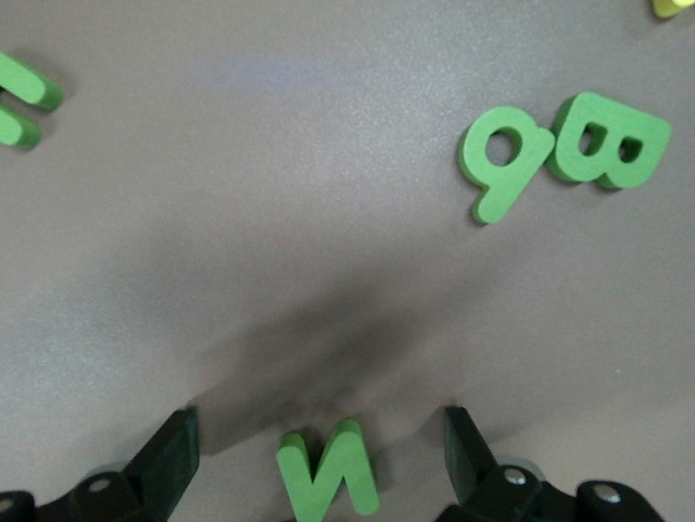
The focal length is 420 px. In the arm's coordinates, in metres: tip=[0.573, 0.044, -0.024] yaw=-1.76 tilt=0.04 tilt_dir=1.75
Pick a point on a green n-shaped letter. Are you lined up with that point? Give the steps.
Green n-shaped letter: pixel (343, 459)
Where the gripper would land: (322, 416)
Gap right in the picture ≈ 0.009 m
Gap up in the picture ≈ -0.003 m
Picture right, in the arm's axes = (cos(yaw), sin(yaw)) = (cos(-1.76), sin(-1.76)) = (-0.188, -0.982)
Picture up, in the arm's axes = (-sin(yaw), cos(yaw)) = (0.982, -0.188)
Move = gap right × picture right + gap up × picture up = 0.009 × (-0.188, -0.982) + (-0.003) × (0.982, -0.188) = (-0.005, -0.008) m
New position = tip + move = (0.573, 0.044) + (-0.005, -0.008) = (0.568, 0.036) m
Length of the move = √((-0.005)² + (-0.008)²) = 0.009 m
Lined up (within 0.02 m)? 0.009 < 0.02, so yes
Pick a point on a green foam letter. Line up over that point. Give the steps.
Green foam letter: pixel (503, 182)
Where the gripper would land: (322, 416)
Gap right in the picture ≈ 0.059 m
Gap up in the picture ≈ 0.088 m
Picture right, in the arm's axes = (cos(yaw), sin(yaw)) = (cos(-1.76), sin(-1.76)) = (-0.188, -0.982)
Picture up, in the arm's axes = (-sin(yaw), cos(yaw)) = (0.982, -0.188)
Move = gap right × picture right + gap up × picture up = 0.059 × (-0.188, -0.982) + 0.088 × (0.982, -0.188) = (0.075, -0.074) m
New position = tip + move = (0.573, 0.044) + (0.075, -0.074) = (0.648, -0.030) m
Length of the move = √(0.075² + (-0.074)²) = 0.105 m
Lined up to begin with (within 0.02 m)? 0.105 ≥ 0.02, so no
